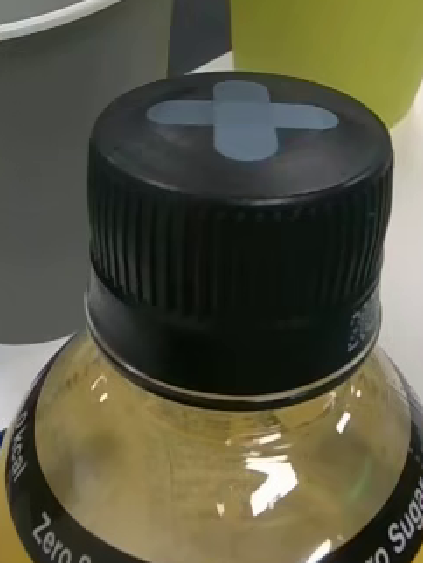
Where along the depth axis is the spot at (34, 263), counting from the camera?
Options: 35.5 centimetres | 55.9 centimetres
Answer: 35.5 centimetres
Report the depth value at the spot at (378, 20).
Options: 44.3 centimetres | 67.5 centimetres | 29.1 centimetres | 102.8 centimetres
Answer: 44.3 centimetres
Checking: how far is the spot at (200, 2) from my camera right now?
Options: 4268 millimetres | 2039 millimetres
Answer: 2039 millimetres
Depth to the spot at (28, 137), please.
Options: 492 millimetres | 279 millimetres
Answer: 279 millimetres
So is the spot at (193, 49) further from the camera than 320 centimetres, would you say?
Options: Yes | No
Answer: No
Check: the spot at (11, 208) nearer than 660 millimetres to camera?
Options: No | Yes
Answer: Yes
